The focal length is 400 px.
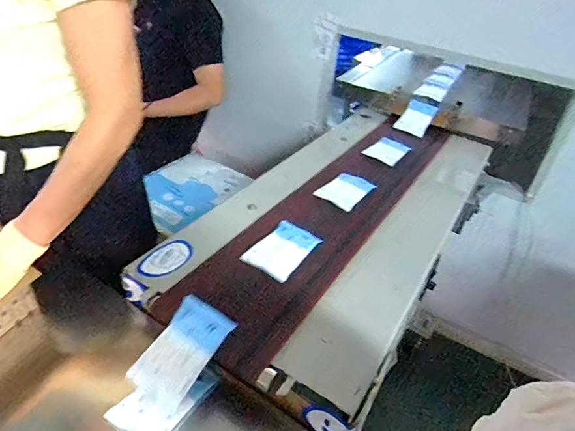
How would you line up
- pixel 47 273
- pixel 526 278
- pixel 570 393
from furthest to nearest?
pixel 526 278 → pixel 47 273 → pixel 570 393

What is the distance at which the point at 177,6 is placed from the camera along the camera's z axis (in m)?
1.38

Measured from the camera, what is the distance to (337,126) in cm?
144.7

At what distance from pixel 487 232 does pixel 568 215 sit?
23.5 cm

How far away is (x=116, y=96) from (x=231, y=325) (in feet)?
1.17

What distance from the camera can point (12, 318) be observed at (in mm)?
629

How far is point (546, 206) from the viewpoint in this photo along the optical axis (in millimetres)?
1272

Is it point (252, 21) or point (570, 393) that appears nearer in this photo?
point (570, 393)

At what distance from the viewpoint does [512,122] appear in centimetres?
121.6

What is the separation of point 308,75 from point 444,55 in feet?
1.40

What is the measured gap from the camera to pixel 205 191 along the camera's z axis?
1.25 m

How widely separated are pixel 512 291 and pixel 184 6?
1.56m

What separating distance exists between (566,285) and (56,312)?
5.106 feet

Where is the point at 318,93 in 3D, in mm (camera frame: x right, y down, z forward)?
(107, -421, 1381)

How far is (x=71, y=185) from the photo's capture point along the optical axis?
574mm

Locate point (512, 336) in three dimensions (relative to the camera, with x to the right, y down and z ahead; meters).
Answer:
(0.882, 0.476, 1.568)

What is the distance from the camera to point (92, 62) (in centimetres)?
53.1

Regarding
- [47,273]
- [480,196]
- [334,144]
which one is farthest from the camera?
[480,196]

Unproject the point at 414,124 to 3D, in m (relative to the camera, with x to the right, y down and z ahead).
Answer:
(0.400, -0.287, 1.263)

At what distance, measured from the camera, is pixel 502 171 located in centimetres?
130.5

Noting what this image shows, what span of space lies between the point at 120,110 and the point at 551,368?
69.67 inches

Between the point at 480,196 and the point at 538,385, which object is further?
the point at 480,196
